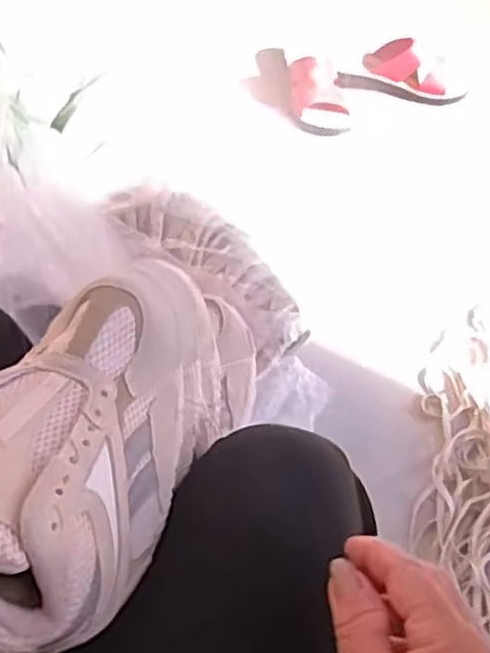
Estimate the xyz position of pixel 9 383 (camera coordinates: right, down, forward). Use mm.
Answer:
(-120, 29, 356)

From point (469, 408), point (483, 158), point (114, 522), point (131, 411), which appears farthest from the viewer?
point (483, 158)

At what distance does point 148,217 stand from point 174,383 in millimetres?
490

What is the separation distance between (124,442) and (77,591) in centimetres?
7.7

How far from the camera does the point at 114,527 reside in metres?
0.331

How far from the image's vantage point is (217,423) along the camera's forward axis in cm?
46.7

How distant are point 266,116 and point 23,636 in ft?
3.179

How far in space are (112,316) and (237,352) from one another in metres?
0.177

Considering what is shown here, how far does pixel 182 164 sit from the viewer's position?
43.55 inches

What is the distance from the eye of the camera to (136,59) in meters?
1.163

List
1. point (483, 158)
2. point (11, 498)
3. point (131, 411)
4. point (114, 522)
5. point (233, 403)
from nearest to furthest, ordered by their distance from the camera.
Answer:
point (11, 498), point (114, 522), point (131, 411), point (233, 403), point (483, 158)

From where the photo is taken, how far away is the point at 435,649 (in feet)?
0.858

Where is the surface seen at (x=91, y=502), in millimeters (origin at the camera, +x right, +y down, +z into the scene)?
(-70, 81, 321)

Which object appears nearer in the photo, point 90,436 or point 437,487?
point 90,436

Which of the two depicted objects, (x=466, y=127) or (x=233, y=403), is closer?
(x=233, y=403)

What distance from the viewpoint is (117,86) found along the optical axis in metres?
1.113

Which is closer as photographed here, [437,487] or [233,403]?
[233,403]

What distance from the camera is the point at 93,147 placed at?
106.6 centimetres

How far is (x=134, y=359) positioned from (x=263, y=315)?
1.231 feet

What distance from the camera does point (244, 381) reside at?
53.7 cm

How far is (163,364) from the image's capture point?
39.5 cm

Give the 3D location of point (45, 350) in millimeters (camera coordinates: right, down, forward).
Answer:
(-108, 13, 378)

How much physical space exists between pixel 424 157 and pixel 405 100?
0.124 metres
